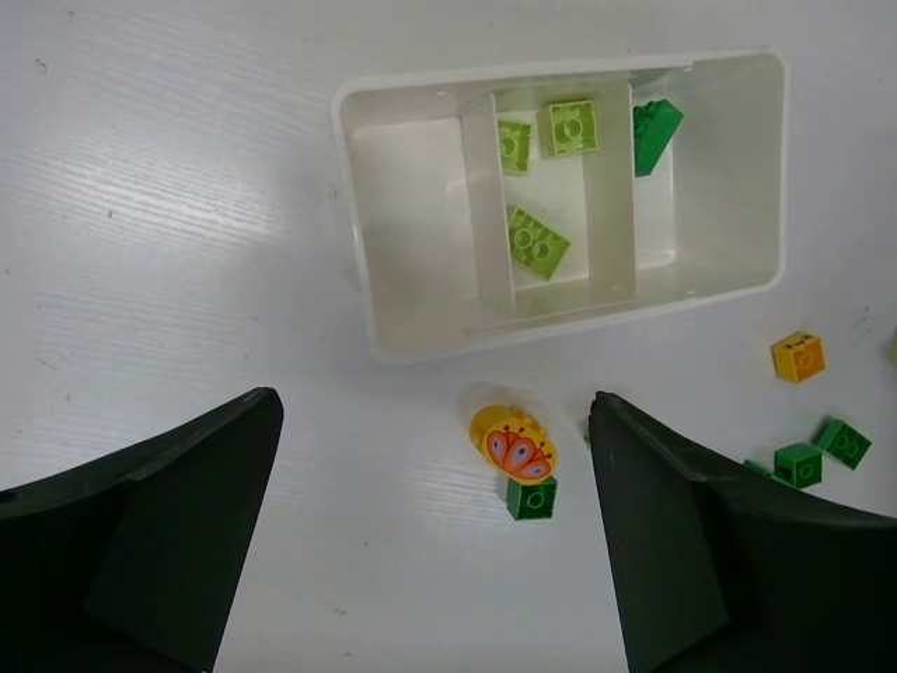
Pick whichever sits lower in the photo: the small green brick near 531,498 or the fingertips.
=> The small green brick near 531,498
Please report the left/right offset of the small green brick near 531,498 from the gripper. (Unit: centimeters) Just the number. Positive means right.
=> 7.0
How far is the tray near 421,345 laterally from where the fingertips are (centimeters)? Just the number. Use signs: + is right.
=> -1.0
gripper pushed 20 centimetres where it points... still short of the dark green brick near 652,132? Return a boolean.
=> True
